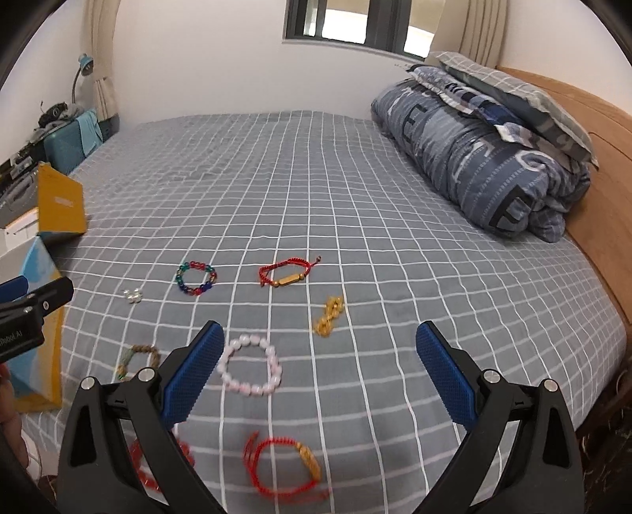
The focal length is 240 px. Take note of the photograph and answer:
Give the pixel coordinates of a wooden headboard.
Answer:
[604,165]

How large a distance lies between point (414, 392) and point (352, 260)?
213 millimetres

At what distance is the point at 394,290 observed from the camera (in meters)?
0.332

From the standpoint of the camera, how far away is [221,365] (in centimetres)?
22.1

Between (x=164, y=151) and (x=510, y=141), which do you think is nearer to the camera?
(x=510, y=141)

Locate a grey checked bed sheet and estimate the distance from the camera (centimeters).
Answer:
[355,189], 59.2 centimeters

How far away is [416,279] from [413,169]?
0.565 m

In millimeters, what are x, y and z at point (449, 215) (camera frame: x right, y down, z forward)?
(320, -107, 552)

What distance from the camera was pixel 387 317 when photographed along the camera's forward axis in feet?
0.982

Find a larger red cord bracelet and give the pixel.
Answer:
[286,470]

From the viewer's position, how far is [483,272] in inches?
14.48

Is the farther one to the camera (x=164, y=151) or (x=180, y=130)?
(x=180, y=130)

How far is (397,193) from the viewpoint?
606 mm

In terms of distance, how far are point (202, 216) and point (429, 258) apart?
0.430 metres

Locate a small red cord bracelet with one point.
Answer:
(288, 273)

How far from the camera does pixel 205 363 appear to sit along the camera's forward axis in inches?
3.39

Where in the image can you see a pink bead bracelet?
[251, 363]

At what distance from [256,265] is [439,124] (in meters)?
0.639

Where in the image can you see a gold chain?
[328, 316]

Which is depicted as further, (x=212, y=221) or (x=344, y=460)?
(x=212, y=221)

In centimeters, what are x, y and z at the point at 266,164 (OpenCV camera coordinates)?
(-16.5, -27.3, 66.8)

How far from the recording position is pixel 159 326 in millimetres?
244

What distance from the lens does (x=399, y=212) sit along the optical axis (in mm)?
519
